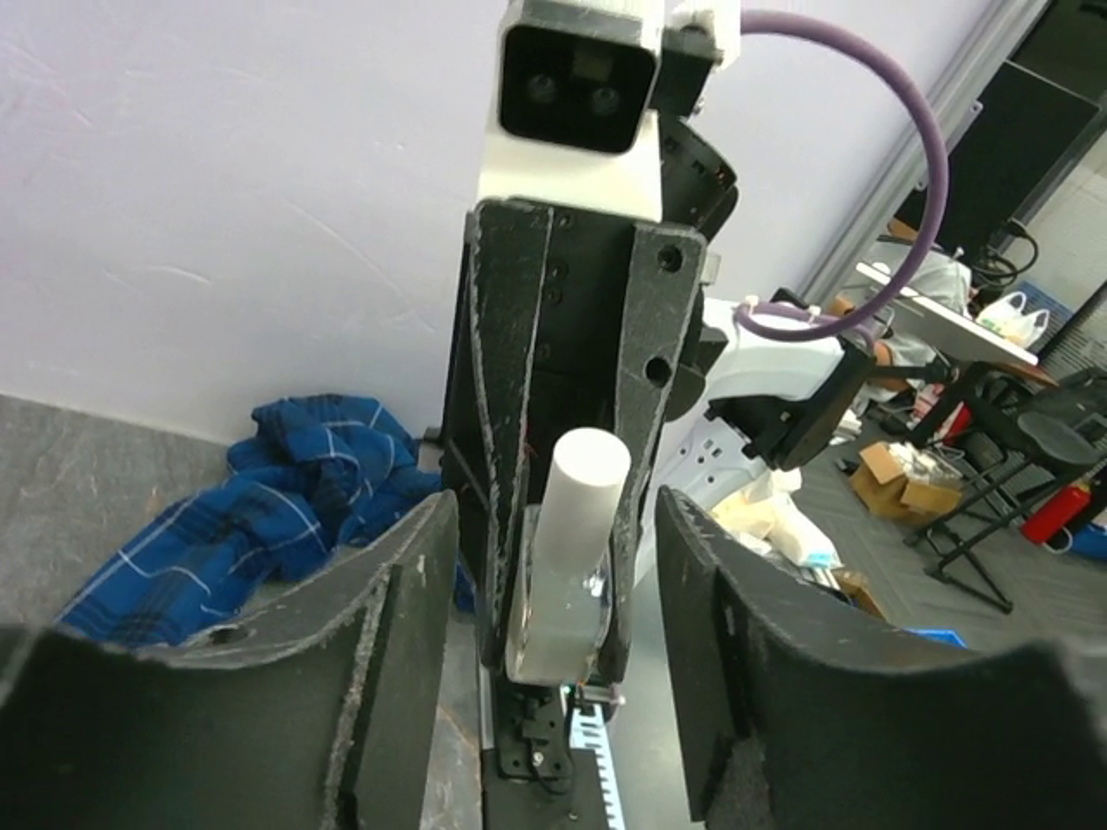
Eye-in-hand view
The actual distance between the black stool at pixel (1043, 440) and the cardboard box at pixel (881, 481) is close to 66.0 cm.
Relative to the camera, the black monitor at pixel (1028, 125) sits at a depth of 78.5 cm.
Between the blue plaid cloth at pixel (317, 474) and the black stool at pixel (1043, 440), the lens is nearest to the blue plaid cloth.
